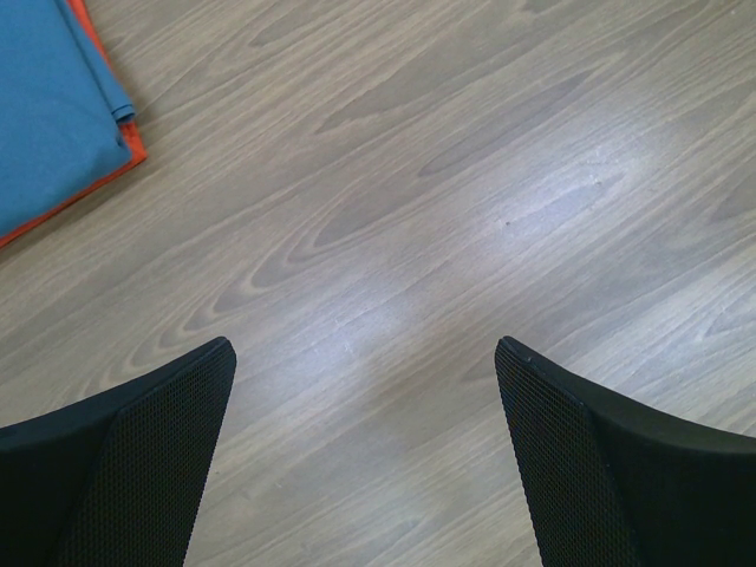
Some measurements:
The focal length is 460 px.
The approach-axis offset between the TCP and the cloth at [69, 136] is 21.2cm.
To reach the cloth at [69, 136], the hand has to go left.
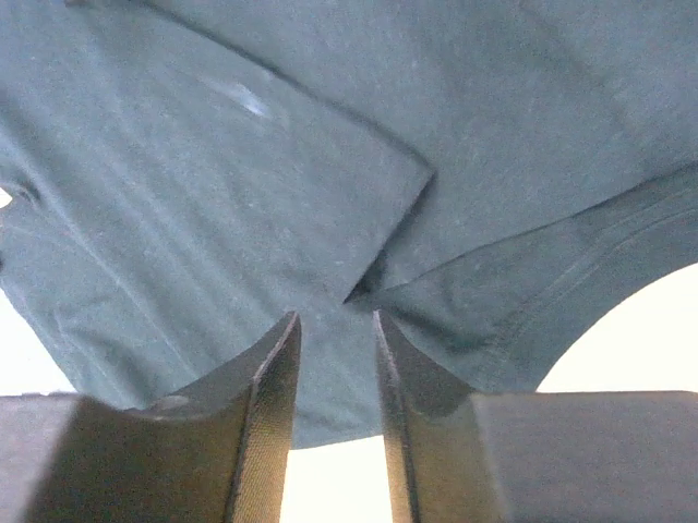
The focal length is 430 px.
The approach-axis offset between the TCP and the black cloth at [219, 163] is 10.5cm.
To reach the black cloth at [219, 163], the hand has to go left.
